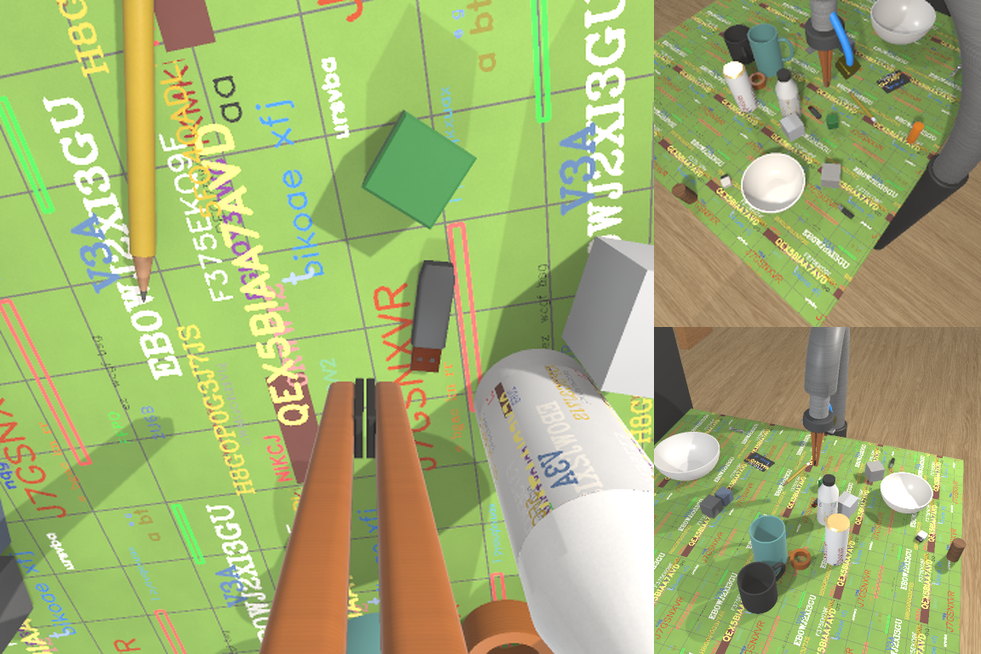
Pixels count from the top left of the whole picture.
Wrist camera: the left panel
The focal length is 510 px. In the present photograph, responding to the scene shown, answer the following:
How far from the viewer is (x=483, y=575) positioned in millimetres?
267

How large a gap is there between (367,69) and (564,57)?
67mm

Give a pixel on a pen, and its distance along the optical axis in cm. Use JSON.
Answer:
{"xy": [141, 134], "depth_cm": 18.6}

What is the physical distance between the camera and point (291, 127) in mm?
188

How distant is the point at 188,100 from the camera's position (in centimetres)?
18.8

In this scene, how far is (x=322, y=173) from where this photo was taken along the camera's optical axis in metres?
0.193

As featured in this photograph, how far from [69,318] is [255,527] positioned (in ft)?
0.441

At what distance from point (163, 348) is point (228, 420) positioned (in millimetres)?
44

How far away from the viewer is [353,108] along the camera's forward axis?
0.599 feet

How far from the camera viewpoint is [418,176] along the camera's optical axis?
16.3 cm

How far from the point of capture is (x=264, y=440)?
24.6 centimetres

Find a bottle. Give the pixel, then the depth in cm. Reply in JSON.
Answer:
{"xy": [596, 519], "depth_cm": 12.7}

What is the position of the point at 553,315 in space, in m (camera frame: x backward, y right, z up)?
(-0.204, 0.094, 0.005)

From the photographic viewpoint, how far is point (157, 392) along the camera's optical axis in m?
0.241

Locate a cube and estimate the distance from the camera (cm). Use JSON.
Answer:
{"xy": [417, 170], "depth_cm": 16.3}

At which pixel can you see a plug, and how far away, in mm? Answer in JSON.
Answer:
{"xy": [431, 315], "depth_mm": 202}

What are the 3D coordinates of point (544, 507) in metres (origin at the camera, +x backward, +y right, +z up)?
(-0.141, 0.062, -0.052)
